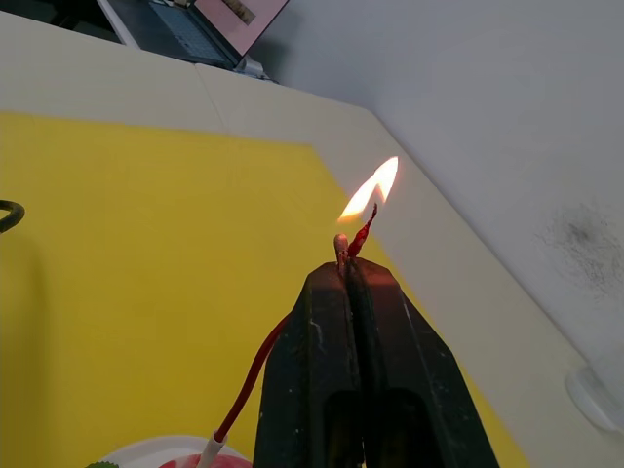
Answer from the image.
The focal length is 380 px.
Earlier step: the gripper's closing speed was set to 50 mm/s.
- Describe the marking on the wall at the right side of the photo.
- A dark, scribbly smudge
- Of the spot at pixel x=339, y=241 and pixel x=35, y=325, which has the smaller depth?
- the spot at pixel x=339, y=241
- Give me the depth of pixel x=361, y=315. Give it in millimetres.
- 75 mm
- Does the gap between the lens and pixel x=532, y=290 exceed 1000 mm? (Y/N)
- N
- What's the z-distance of pixel x=601, y=450 from the camera in millimetres?
- 405 mm
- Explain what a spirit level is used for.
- A spirit level is used to check whether a surface is perfectly horizontal or vertical.
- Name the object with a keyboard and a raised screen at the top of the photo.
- It is a laptop.
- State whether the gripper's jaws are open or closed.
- The gripper's jaws are closed.
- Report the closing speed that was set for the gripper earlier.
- The gripper's closing speed was set to 50 mm/s.
